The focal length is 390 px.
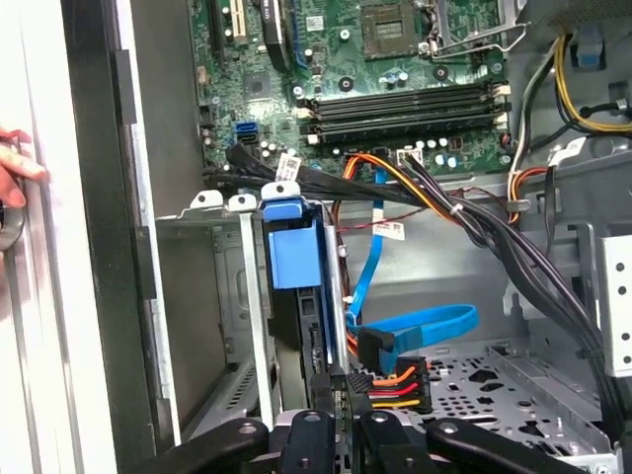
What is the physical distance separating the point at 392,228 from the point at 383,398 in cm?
12.8

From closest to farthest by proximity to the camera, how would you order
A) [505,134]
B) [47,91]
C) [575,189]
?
[575,189] → [505,134] → [47,91]

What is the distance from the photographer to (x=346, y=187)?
25.1cm

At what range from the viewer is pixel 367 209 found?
13.03 inches

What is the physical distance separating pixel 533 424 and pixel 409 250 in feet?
0.512

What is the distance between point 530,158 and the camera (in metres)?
0.314

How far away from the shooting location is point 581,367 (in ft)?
0.836

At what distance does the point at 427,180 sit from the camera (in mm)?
264

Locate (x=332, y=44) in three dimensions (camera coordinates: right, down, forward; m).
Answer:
(0.015, -0.158, 0.313)

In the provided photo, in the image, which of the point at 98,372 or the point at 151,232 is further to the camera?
the point at 98,372

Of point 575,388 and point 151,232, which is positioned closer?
point 151,232

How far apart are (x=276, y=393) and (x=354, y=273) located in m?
0.163

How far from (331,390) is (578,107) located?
0.313 m

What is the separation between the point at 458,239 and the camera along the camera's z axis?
330 millimetres

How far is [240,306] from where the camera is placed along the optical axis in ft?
1.105

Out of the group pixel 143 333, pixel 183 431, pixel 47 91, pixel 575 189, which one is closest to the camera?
pixel 143 333

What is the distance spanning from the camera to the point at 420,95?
0.304 meters

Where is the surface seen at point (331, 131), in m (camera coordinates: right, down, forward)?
(0.014, -0.084, 0.301)

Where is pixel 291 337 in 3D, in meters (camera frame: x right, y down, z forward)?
(-0.010, 0.045, 0.184)

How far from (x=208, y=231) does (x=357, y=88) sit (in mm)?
168

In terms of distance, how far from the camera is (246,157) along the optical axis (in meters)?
0.262

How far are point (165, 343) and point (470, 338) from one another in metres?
0.259

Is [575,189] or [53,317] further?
[53,317]
